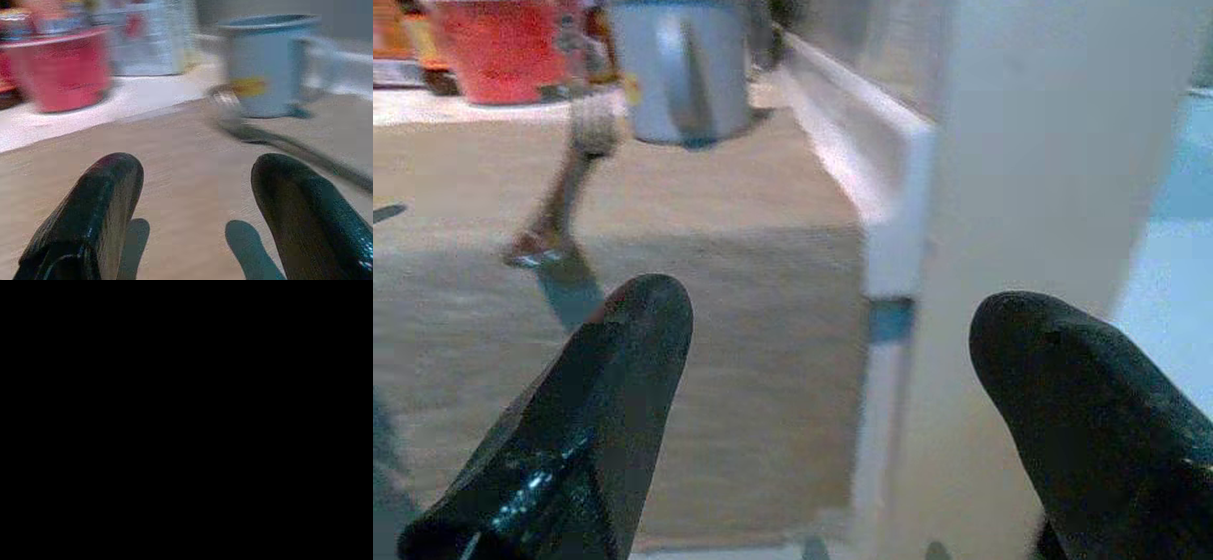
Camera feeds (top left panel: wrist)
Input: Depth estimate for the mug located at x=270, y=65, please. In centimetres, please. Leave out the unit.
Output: 24
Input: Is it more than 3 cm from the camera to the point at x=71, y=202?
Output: yes
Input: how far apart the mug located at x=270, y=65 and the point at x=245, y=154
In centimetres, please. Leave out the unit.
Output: 8
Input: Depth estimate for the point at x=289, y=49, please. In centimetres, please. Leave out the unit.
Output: 23
